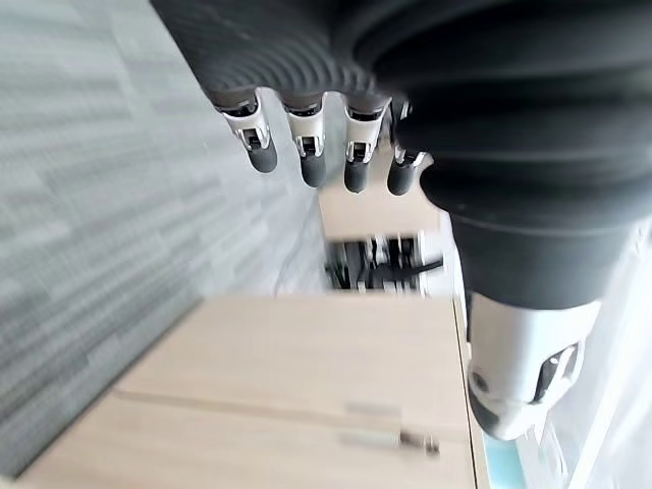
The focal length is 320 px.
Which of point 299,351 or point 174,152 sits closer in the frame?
point 299,351

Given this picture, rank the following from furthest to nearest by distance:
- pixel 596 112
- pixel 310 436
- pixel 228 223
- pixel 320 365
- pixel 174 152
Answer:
pixel 228 223 → pixel 174 152 → pixel 320 365 → pixel 310 436 → pixel 596 112

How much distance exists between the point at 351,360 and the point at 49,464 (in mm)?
608

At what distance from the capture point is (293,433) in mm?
585

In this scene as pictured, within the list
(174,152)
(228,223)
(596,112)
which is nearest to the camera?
(596,112)

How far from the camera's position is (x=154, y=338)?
3.081 ft

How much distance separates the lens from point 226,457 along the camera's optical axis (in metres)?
0.563

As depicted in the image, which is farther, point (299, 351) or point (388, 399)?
point (299, 351)

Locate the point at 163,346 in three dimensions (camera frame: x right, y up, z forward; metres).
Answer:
(-0.454, -0.225, 0.857)

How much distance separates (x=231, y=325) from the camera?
2.943 feet

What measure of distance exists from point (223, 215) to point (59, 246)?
595mm

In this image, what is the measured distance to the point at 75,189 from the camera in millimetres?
750

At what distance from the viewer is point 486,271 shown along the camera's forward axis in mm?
64

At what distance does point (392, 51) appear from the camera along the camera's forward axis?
0.180ft

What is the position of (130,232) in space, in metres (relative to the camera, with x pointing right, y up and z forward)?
(-0.553, 0.082, 0.877)

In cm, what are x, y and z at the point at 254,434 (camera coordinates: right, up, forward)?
(-14.7, -31.8, 59.4)

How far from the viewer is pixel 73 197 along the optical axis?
2.441 ft

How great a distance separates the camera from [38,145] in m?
0.679

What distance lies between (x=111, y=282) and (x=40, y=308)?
16.4cm

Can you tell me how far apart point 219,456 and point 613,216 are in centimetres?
66.9

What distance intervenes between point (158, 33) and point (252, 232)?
0.756 m

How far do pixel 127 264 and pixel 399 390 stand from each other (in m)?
0.766

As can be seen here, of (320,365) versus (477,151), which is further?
(320,365)
